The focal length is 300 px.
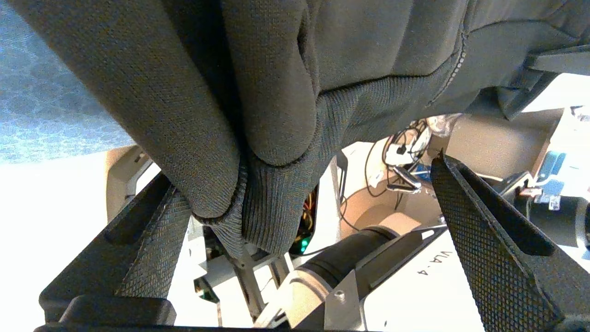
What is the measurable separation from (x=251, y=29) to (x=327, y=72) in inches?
2.51

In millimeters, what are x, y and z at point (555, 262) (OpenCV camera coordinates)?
(67, 23, 75)

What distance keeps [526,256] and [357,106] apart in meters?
0.100

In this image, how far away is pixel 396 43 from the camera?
0.146 metres

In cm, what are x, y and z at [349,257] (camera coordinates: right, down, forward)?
(8.0, 11.8, 41.3)

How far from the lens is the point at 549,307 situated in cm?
6.6

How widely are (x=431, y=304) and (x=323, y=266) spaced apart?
0.154m

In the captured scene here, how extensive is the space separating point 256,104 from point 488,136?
4.748 feet

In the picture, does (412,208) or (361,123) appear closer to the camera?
(361,123)

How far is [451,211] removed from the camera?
0.109 metres

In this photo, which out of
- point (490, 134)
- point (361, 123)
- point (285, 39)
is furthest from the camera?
point (490, 134)

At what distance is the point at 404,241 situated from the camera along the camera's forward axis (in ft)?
1.278

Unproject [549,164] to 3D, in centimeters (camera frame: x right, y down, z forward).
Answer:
(95.8, -2.6, 110.0)

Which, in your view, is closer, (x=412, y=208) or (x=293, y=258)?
(x=293, y=258)

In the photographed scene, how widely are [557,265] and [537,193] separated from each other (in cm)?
55.6

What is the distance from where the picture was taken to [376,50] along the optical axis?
142 mm

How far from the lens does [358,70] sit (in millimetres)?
144

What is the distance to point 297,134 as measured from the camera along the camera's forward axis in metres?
0.101

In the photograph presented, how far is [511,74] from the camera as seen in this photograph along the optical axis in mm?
257

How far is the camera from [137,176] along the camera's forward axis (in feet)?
1.494

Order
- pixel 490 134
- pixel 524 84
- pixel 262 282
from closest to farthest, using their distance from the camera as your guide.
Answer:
pixel 524 84 < pixel 262 282 < pixel 490 134

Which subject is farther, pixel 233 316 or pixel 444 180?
pixel 233 316

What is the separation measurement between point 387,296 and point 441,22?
25.6 cm
